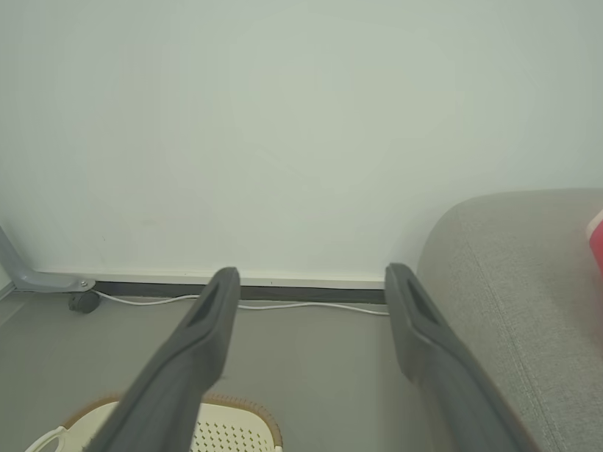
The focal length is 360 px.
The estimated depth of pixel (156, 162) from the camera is 74.1 cm.
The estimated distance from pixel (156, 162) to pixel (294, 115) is 30.2 cm.
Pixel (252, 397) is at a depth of 65.0 cm.
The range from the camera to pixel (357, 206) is 73.2 cm.
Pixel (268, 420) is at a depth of 43.9 cm.
